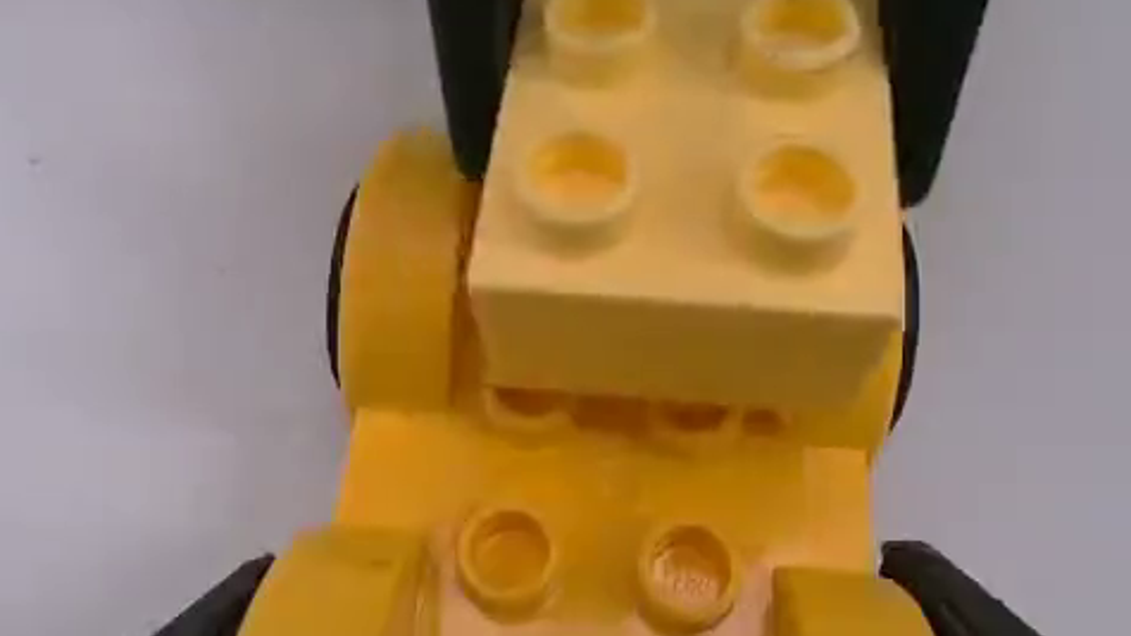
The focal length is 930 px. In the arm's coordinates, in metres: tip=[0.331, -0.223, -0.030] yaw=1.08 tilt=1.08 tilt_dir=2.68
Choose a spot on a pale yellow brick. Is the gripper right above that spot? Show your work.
Pale yellow brick: at (691, 122)
Spot straight below the gripper: (584, 601)
Error right in the picture ≈ 0.012 m
Error up in the picture ≈ 0.027 m
Picture right, in the arm's axes = (cos(yaw), sin(yaw)) = (cos(1.08), sin(1.08)) = (0.471, 0.882)
Picture up, in the arm's axes = (-sin(yaw), cos(yaw)) = (-0.882, 0.471)
Move = error right * picture right + error up * picture up = 0.012 * (0.471, 0.882) + 0.027 * (-0.882, 0.471) = (-0.018, 0.023) m
New position = tip + move = (0.331, -0.223) + (-0.018, 0.023) = (0.313, -0.200) m
Distance to move = sqrt((-0.018)^2 + 0.023^2) = 0.029 m
Lined up (within 0.02 m)? 0.029 >= 0.02, so no
